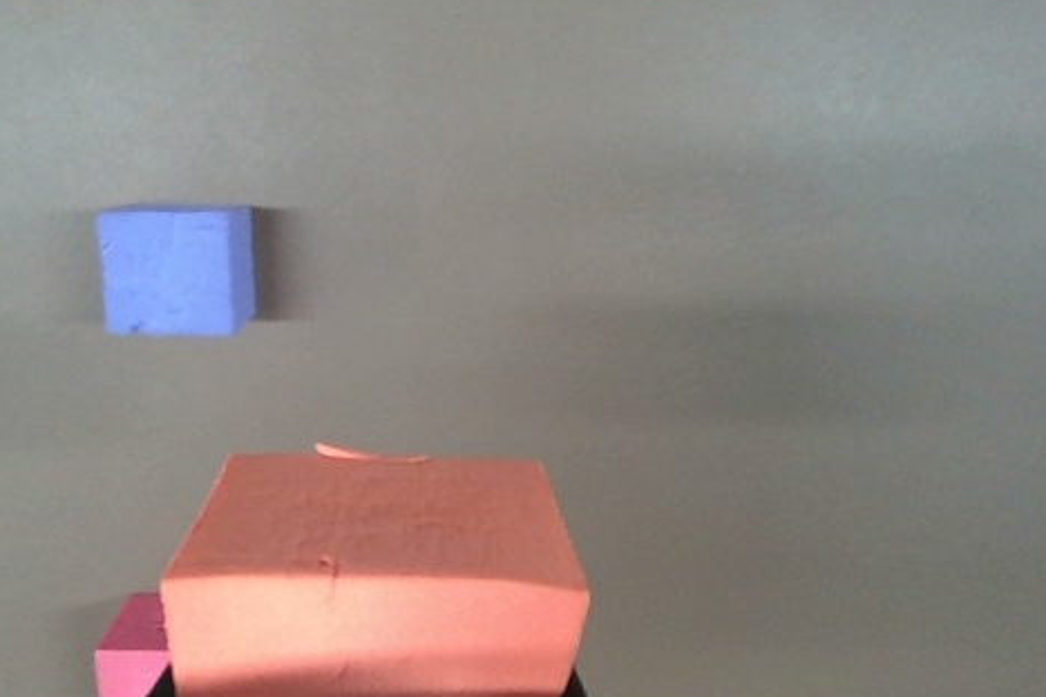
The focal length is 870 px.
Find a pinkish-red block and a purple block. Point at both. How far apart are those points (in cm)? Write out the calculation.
Pinkish-red block: pixel (128, 660), depth ~ 46.0 cm
Purple block: pixel (175, 271), depth ~ 40.8 cm
Offset in the image plane ~ 20.5 cm
Depth offset = 46.0 - 40.8 = 5.2 cm
Distance = sqrt(offset in the image plane**2 + depth offset**2) = sqrt(20.5**2 + 5.2**2) = 21.1 cm
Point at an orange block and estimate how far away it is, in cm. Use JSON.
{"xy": [369, 588], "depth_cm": 12.3}
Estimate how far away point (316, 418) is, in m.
0.488
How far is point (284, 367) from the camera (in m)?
0.480
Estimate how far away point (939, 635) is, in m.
0.528
